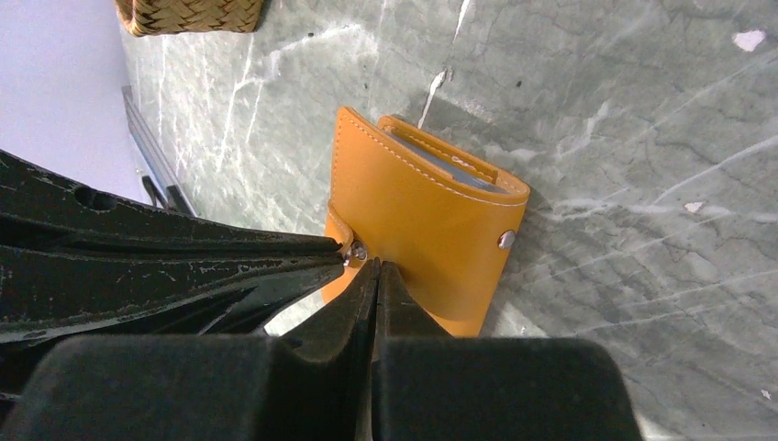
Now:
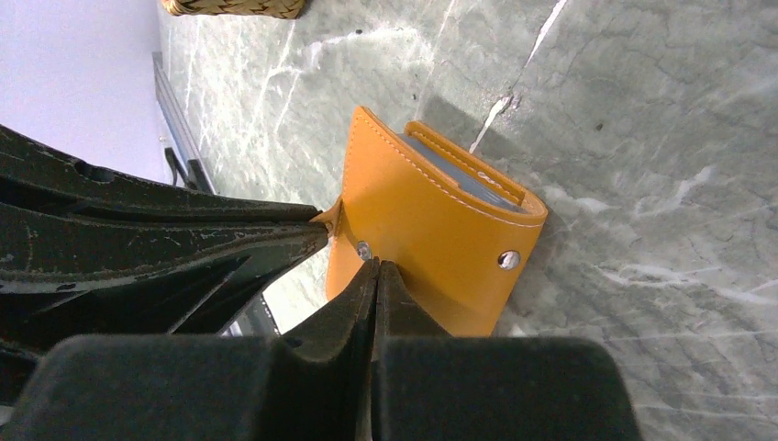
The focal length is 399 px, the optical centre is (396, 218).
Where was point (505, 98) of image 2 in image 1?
[440, 73]
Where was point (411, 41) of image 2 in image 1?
[357, 36]
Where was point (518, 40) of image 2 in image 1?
[445, 20]
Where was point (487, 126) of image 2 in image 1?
[430, 101]
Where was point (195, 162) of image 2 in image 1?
[174, 188]
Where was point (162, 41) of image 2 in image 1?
[130, 74]
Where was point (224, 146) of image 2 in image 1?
[200, 167]
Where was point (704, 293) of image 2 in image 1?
[620, 213]
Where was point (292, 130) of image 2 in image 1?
[262, 138]
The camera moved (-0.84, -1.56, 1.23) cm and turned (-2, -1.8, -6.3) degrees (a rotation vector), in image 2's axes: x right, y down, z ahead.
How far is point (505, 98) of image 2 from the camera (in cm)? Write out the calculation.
Same point in image 1: (440, 73)
Lens distortion: small
With the camera's turn undone = (440, 73) rotated by (2, 1.8, 6.3) degrees = (470, 63)
Shift in x = 470 - 505 = -35 px
Pixels from centre = 470 - 396 = 74 px
Depth = (focal length * move right - pixels from centre * move ahead) / shift = (399 * (-0.84) - 74 * 1.23) / (-35) = (-335.16 - 91.02) / (-35) = -426.18 / (-35) = 12.2 cm
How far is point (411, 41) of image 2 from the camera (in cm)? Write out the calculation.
Same point in image 1: (357, 36)
Lens distortion: small
With the camera's turn undone = (357, 36) rotated by (2, 1.8, 6.3) degrees = (390, 17)
Shift in y = 17 - 41 = -24 px
Pixels from centre = 17 - 218 = -201 px
Depth = (focal length * move down - pixels from centre * move ahead) / shift = (399 * (-1.56) - (-201) * 1.23) / (-24) = (-622.44 - (-247.23)) / (-24) = -375.21 / (-24) = 15.6 cm
